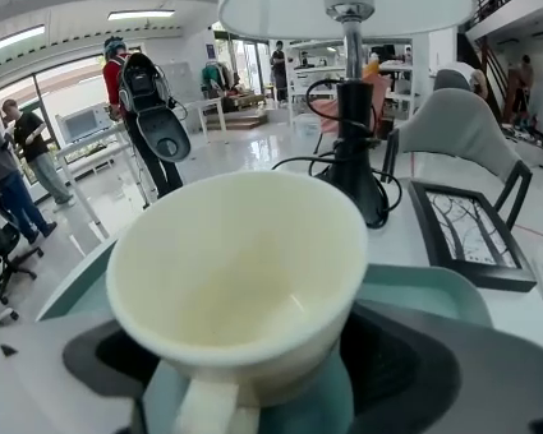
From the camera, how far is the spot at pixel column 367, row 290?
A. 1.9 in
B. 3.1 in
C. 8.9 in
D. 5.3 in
D

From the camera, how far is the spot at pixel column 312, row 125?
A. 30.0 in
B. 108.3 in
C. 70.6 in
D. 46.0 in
B

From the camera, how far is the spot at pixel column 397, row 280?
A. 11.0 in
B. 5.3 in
B

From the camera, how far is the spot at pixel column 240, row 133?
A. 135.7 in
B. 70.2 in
A

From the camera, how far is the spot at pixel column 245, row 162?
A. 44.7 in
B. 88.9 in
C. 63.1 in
B

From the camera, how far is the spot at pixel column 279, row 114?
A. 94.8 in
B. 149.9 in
B

